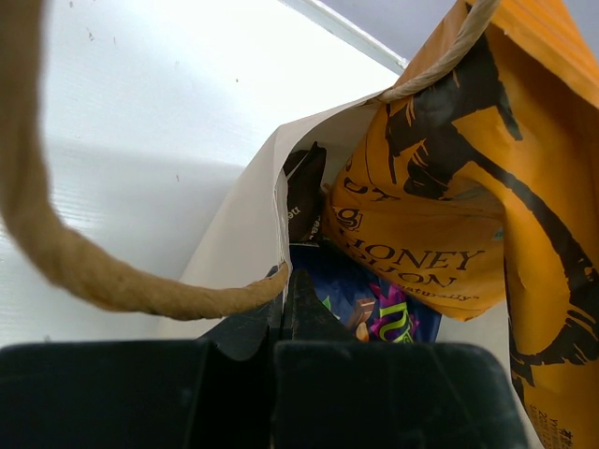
From the camera, how far is the surface at (272, 316)? I need it in cm. Answer: ~9.1 centimetres
depth of the surface at (406, 187)
I need it in cm. Answer: ~16.8 centimetres
How far back from the lens is the surface at (563, 36)? I need it in cm. Answer: ~11.2 centimetres
Can you tell how far the surface at (542, 123) is from the camera? I need it in cm. Answer: ~12.4 centimetres
How far is the surface at (299, 309) from where the picture was taken? I need it in cm. Answer: ~9.6 centimetres
Please report the distance between the lens and the surface at (109, 108). I need it in cm. Answer: ~32.9 centimetres
Looking at this photo, what's the depth of the surface at (569, 370)? I need it in cm. Answer: ~13.6 centimetres
